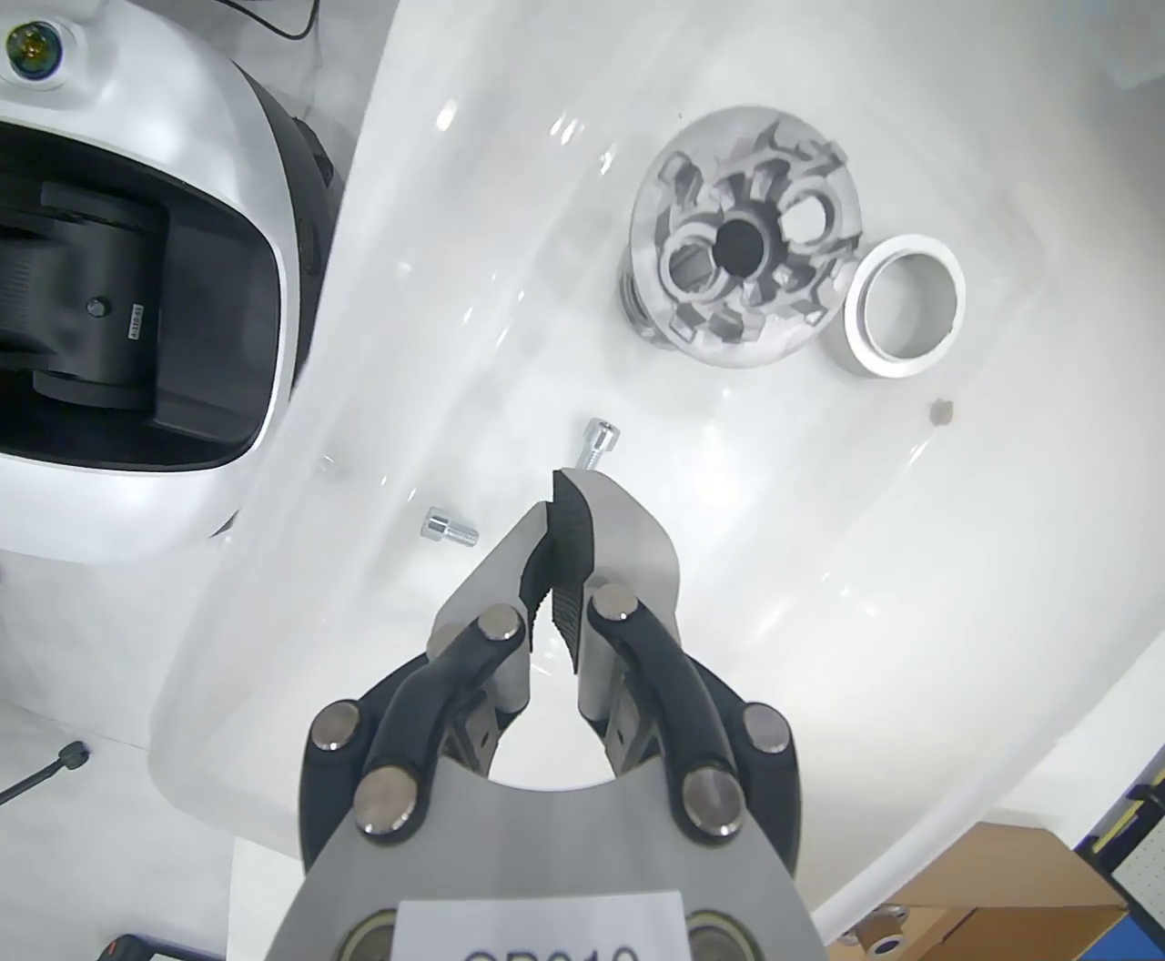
(1) I'd like to know the width of the grey cast hub. Report lengths in mm. Roughly is fine.
Solution: 53
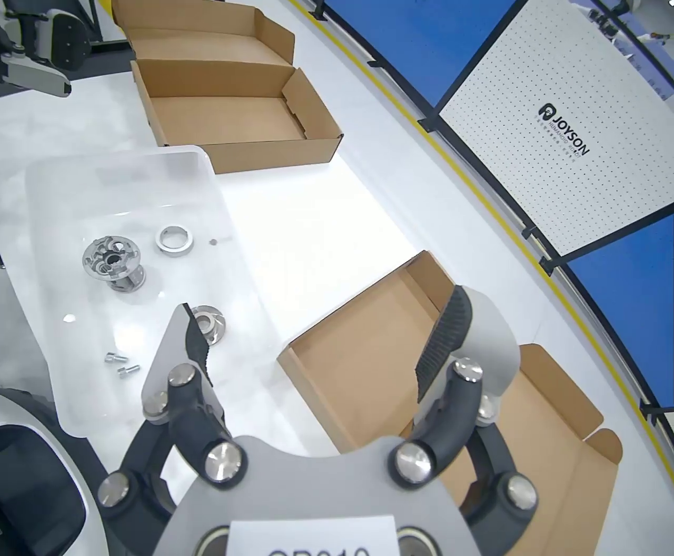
(2) I'd like to know the width of the toothed hub at (x=113, y=260). Report lengths in mm. Roughly is fine.
Solution: 69
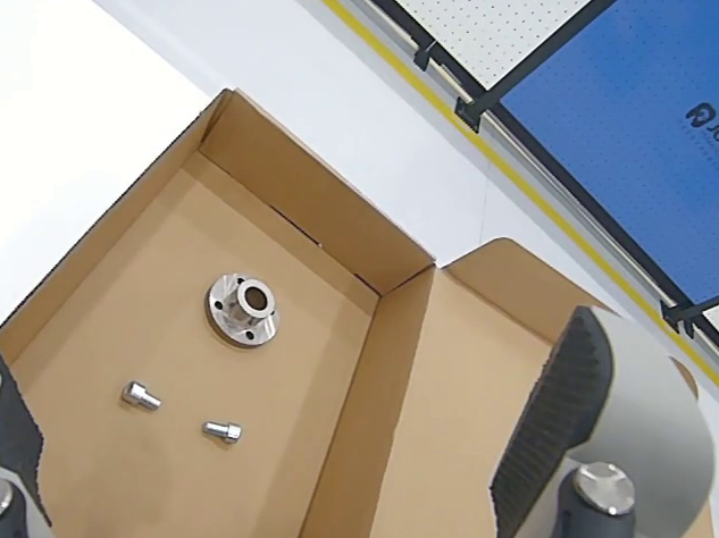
(3) I'd like to know the width of the hub. Report lengths in mm. Roughly is fine.
Solution: 46
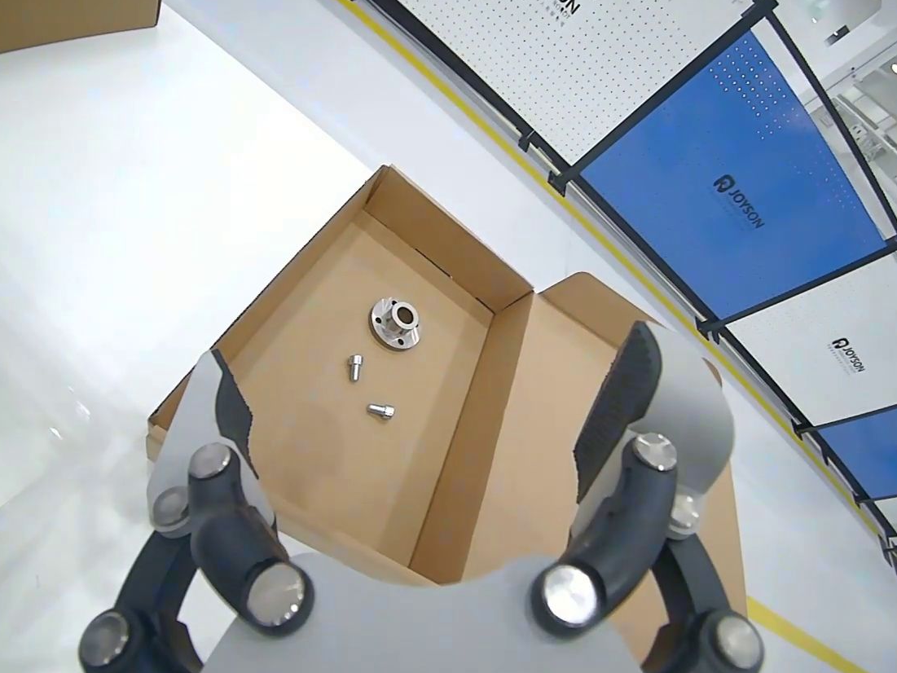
(4) I'd like to know the width of the flanged hub. Report lengths in mm. Roughly is fine.
Solution: 45
